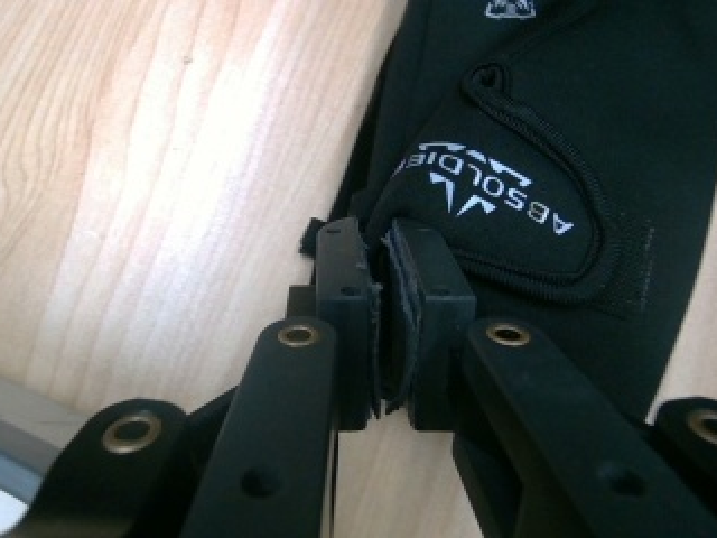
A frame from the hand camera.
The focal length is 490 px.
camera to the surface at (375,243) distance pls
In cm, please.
12.8 cm.
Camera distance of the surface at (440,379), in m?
0.090 m.
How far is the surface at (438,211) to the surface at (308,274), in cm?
Roughly 6.7 cm.
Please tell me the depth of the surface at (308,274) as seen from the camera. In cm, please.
The depth is 17.3 cm.
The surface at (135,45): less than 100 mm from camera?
No.
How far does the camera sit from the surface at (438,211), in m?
Roughly 0.119 m.
